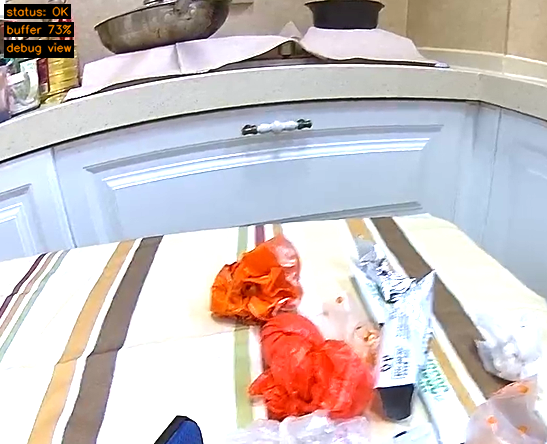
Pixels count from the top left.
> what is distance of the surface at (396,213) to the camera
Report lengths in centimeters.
83.7cm
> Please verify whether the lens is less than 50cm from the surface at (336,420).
Yes
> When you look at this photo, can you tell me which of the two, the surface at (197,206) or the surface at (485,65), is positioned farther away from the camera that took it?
The surface at (485,65)
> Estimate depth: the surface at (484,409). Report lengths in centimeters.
18.9cm
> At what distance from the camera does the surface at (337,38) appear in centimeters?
83.6cm
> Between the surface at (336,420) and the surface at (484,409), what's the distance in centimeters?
8.2cm
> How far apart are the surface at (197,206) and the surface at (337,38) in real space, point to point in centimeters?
45.1cm
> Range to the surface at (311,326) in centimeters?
26.2cm
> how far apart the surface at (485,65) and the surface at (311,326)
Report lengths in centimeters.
88.1cm
